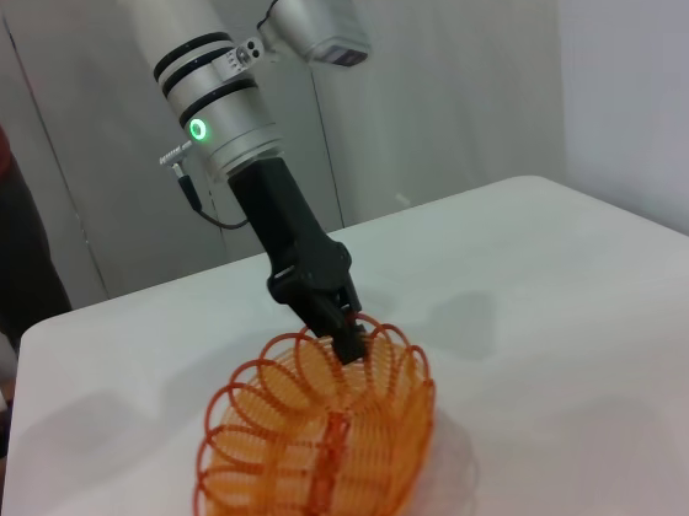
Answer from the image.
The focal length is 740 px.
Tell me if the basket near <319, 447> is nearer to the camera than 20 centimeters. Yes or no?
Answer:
no
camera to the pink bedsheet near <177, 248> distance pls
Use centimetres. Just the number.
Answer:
no pink bedsheet in this image
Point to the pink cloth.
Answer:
not found
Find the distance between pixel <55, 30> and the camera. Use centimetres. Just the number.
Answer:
177
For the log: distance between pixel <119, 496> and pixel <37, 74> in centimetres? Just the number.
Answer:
156
